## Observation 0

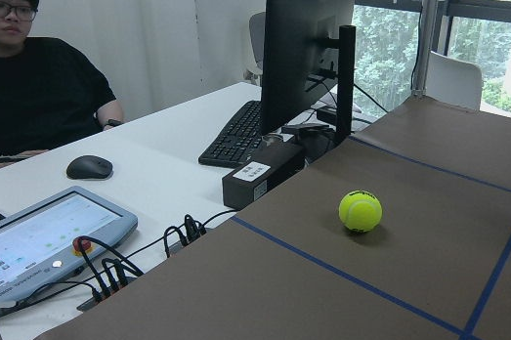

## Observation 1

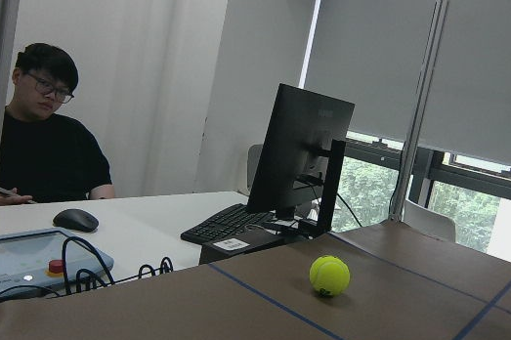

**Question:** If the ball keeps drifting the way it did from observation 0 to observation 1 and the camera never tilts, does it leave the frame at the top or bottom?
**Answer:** bottom

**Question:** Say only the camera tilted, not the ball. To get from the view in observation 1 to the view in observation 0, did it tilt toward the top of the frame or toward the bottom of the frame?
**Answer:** toward the bottom of the frame

